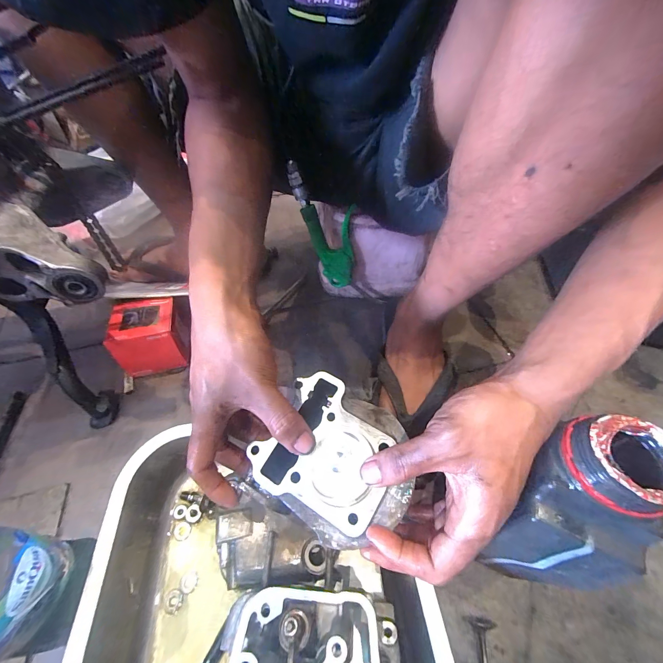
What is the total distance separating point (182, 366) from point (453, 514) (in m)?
0.379

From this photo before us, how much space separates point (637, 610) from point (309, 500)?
0.336 meters

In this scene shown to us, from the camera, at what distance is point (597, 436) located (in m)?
0.168

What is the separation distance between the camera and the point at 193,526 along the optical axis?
31.4 cm

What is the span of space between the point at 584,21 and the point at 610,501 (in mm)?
222

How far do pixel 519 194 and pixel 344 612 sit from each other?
303 millimetres

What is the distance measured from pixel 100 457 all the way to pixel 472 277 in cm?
46.3

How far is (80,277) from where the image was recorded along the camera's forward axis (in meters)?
0.245

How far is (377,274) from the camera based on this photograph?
51.7cm

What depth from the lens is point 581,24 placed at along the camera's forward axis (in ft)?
0.354

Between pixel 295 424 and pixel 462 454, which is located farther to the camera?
pixel 295 424

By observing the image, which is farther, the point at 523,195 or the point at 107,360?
the point at 107,360

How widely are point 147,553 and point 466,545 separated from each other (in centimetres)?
28.7

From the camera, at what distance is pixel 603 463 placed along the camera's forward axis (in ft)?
0.524

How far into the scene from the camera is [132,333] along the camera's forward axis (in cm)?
37.5

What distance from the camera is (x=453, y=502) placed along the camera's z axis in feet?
0.576

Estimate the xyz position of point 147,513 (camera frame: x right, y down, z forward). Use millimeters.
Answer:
(-177, 176, 283)

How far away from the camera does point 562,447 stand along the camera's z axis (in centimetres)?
18.2

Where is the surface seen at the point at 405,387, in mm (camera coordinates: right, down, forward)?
(88, 67, 353)

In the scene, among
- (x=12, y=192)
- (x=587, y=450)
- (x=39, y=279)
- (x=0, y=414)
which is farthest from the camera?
(x=0, y=414)

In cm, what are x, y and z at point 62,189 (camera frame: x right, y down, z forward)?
(-29.5, -15.6, 32.3)

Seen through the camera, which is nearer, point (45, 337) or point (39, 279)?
point (39, 279)

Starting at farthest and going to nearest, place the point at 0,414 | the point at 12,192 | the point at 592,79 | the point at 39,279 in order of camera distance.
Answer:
1. the point at 0,414
2. the point at 12,192
3. the point at 39,279
4. the point at 592,79
